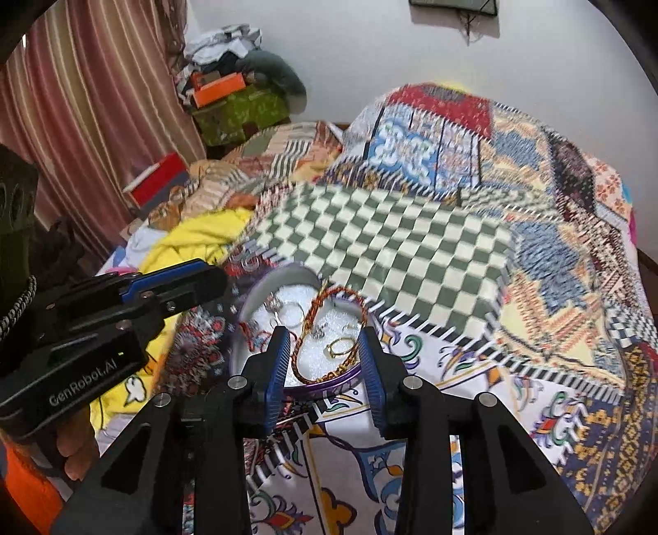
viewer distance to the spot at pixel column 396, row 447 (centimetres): 13.0
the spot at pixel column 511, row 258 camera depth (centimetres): 16.0
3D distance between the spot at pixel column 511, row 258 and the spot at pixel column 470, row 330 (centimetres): 7.1
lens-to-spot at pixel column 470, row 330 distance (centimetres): 15.1
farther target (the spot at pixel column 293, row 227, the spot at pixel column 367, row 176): spot at pixel column 367, row 176
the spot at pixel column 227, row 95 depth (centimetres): 104.2
